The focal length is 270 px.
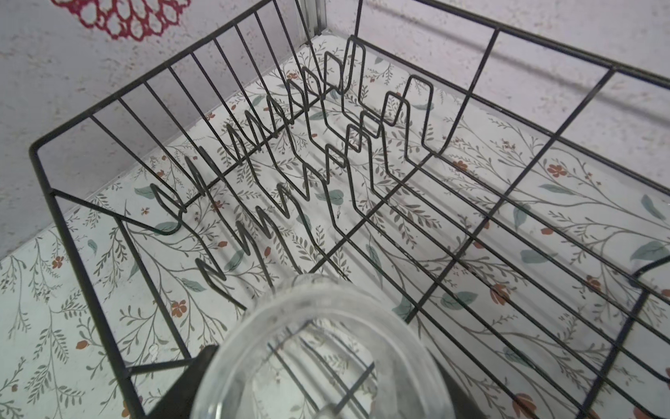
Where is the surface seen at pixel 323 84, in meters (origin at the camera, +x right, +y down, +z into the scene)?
(-0.018, -0.167, 0.378)

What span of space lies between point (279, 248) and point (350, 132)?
0.16m

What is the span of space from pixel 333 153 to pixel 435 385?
0.27 metres

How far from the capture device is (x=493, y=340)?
22.3cm

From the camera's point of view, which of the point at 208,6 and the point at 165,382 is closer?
the point at 165,382

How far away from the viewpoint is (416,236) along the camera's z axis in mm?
266

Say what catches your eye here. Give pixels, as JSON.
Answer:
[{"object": "clear glass", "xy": [317, 373]}]

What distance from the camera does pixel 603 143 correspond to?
1.017 ft

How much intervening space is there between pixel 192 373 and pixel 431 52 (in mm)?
431

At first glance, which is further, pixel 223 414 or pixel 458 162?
pixel 458 162

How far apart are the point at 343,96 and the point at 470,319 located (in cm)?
28.5

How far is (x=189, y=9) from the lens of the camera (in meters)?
0.34

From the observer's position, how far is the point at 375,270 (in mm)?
252

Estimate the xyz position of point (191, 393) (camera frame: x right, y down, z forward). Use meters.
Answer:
(-0.039, 0.046, 0.068)

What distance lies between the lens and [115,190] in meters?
0.31

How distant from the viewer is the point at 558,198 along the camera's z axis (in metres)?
0.28

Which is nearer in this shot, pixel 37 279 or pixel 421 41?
pixel 37 279

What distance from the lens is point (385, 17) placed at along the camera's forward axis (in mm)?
393
